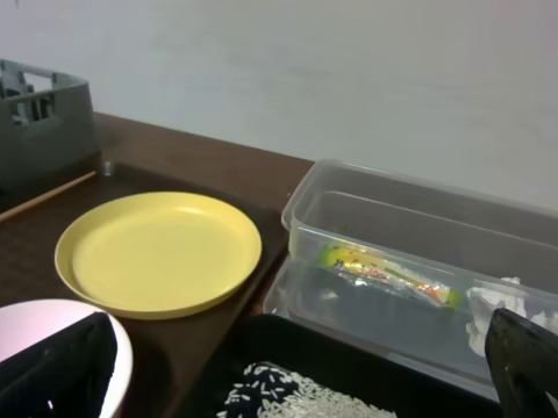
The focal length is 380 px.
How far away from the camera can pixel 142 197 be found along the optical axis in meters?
0.433

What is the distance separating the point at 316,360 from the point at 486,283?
16.8 centimetres

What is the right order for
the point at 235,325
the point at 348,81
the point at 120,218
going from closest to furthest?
the point at 235,325 < the point at 120,218 < the point at 348,81

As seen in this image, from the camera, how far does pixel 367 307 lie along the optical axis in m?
0.334

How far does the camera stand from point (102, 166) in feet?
1.723

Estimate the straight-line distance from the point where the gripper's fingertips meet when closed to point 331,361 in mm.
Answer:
196

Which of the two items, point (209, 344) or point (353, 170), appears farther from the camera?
point (353, 170)

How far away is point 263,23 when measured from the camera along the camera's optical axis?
55.9cm

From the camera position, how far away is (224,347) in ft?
0.920

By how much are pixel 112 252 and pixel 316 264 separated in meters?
0.197

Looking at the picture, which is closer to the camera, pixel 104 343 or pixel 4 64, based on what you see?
pixel 104 343

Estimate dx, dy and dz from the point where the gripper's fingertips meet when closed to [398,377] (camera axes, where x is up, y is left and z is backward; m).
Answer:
(-0.082, -0.079, -0.162)

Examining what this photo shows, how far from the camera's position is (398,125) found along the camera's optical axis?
0.566 m

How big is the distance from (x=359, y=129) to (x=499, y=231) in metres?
0.287

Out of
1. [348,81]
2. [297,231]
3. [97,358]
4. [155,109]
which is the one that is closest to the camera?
[97,358]

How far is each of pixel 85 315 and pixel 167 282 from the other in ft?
0.309

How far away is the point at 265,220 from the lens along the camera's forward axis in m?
0.450

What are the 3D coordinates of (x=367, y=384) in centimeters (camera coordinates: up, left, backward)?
(-12.4, -6.3, -26.4)

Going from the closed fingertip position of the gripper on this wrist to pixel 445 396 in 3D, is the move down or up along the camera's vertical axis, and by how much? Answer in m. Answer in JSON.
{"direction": "down", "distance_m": 0.091}

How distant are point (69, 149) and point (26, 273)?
0.774 feet

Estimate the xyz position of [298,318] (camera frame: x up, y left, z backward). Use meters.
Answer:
(-0.093, -0.017, -0.320)

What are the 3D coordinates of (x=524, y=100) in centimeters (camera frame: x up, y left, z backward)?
(14.8, -33.5, -49.6)

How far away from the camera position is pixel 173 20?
0.598m

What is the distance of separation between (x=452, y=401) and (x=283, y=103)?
0.480m

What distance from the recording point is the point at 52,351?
7.7cm

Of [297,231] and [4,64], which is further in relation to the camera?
[4,64]

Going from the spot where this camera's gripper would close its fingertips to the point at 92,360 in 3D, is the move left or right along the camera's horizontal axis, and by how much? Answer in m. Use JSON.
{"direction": "left", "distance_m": 0.047}
